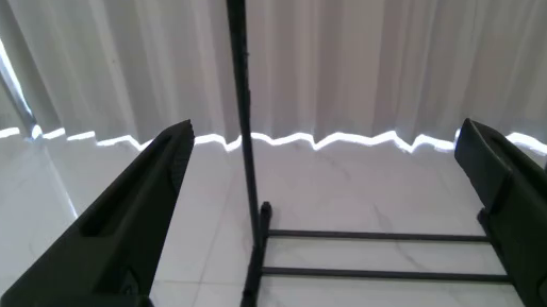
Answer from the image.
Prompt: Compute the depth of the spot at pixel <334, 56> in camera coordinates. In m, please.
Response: That's 1.229 m.

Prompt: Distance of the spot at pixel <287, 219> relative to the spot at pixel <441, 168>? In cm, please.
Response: 63.5 cm

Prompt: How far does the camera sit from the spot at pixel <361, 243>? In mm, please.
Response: 1036 mm, roughly.

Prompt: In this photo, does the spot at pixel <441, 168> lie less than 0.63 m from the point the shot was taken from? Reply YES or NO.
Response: NO

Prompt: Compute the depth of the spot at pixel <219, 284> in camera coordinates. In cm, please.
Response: Somewhere near 94.2 cm.

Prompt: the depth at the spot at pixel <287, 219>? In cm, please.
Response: I'd estimate 112.8 cm.

